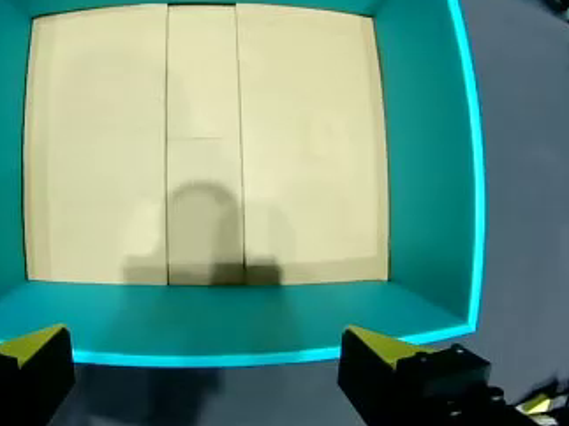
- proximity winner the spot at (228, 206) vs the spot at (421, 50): The spot at (421, 50)
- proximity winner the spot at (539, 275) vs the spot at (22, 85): The spot at (22, 85)
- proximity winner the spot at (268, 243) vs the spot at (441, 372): The spot at (441, 372)
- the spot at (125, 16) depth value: 30 centimeters
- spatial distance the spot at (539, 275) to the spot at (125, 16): 59 centimeters
